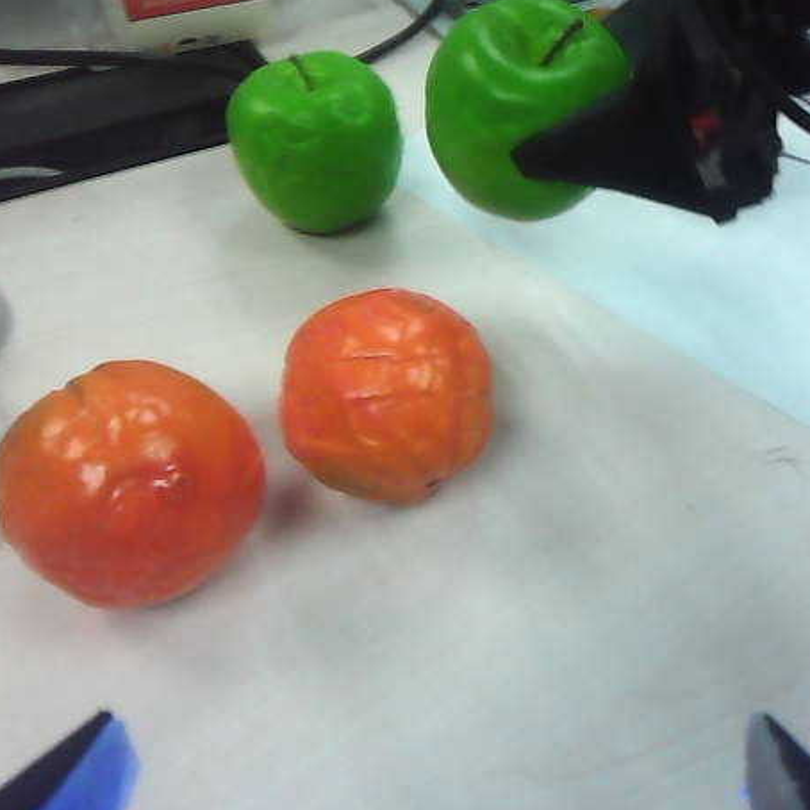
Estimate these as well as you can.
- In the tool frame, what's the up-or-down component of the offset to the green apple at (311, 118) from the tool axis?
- 1.6 cm up
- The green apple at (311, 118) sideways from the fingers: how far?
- 8.0 cm to the left
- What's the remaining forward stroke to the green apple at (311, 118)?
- 30.2 cm
